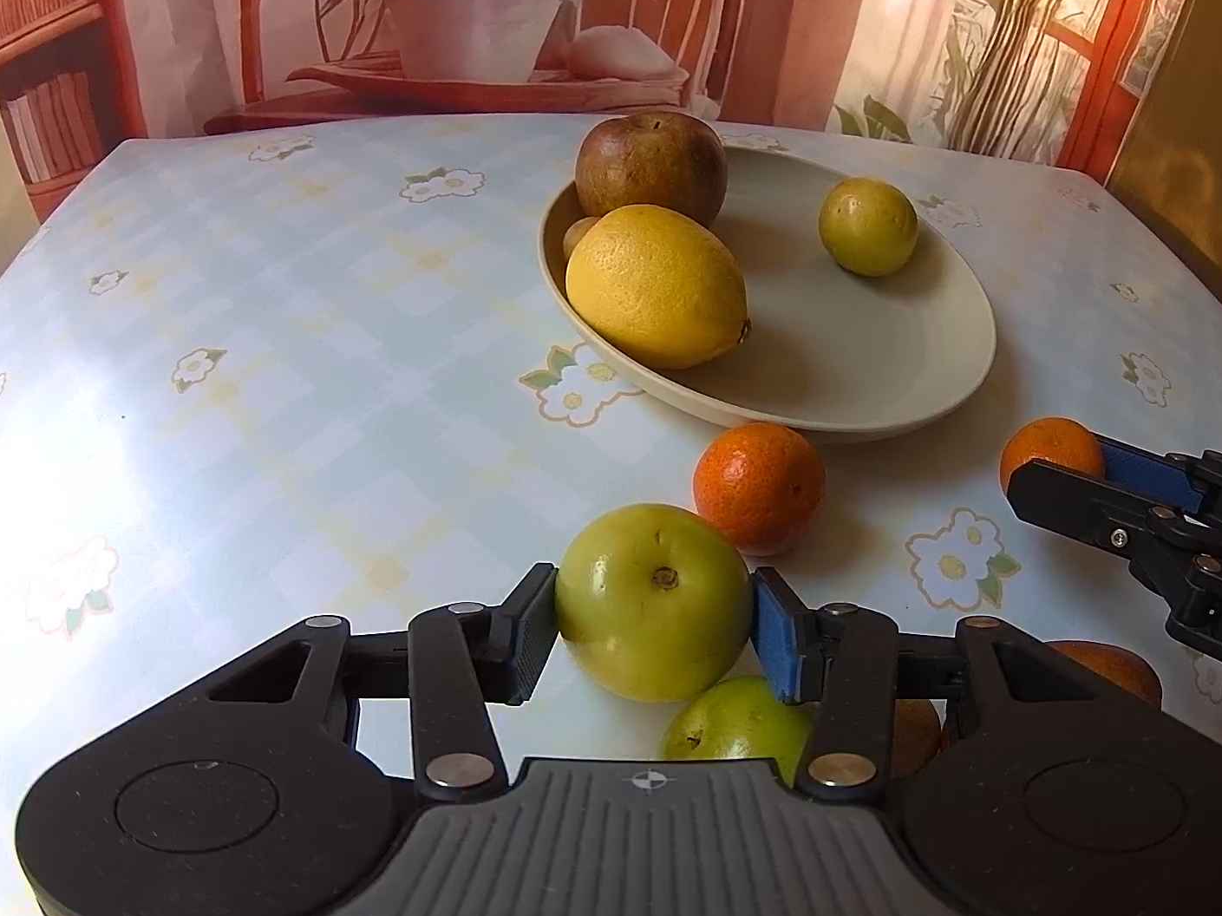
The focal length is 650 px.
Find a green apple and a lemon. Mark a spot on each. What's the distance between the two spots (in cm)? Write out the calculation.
Green apple: pixel (656, 607), depth ≈ 12.9 cm
Lemon: pixel (656, 283), depth ≈ 19.9 cm
Difference in the image plane ≈ 8.1 cm
Depth difference = 19.9 − 12.9 = 7.0 cm
Total distance = √(difference in the image plane² + depth difference²) = √(8.1² + 7.0²) = 10.7 cm
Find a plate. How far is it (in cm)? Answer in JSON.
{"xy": [844, 357], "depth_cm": 25.6}
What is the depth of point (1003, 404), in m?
0.26
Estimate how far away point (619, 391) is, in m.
0.23
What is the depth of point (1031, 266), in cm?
34.3
